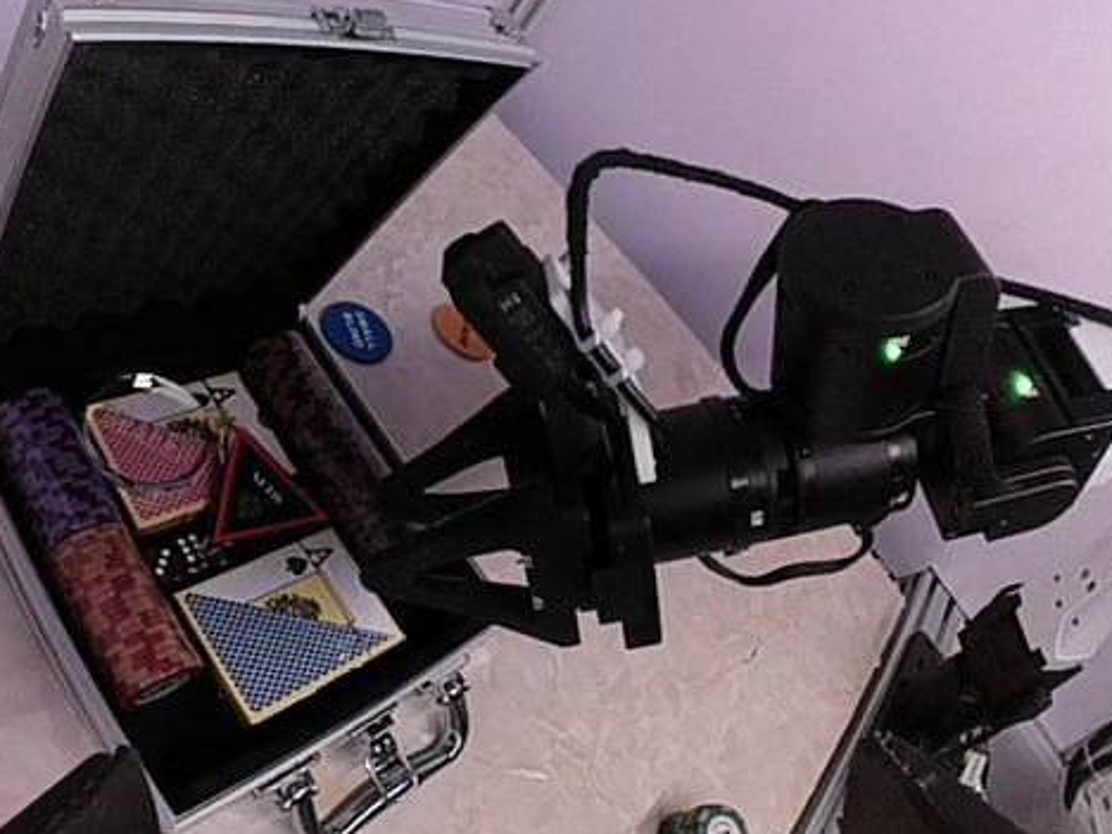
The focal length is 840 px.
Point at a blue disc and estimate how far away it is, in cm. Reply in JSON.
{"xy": [357, 333], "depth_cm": 52.7}
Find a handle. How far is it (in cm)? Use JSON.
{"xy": [395, 773], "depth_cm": 34.1}
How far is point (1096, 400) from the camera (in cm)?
25.6
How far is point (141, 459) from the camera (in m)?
0.354
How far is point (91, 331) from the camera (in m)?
0.351
